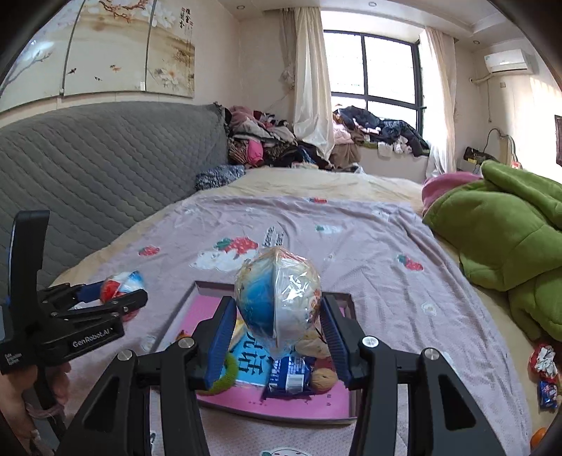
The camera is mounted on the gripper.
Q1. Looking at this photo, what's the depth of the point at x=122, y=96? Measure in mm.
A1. about 733 millimetres

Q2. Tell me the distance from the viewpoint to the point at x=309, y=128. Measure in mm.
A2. about 2043 millimetres

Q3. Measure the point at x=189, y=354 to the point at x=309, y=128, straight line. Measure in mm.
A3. about 2381 millimetres

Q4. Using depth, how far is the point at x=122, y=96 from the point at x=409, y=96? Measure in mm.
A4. about 3533 millimetres

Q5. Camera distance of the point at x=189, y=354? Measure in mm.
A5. about 70 millimetres

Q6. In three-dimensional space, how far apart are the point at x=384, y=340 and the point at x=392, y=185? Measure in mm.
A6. about 1130 millimetres

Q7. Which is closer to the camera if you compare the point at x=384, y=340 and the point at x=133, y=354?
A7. the point at x=133, y=354

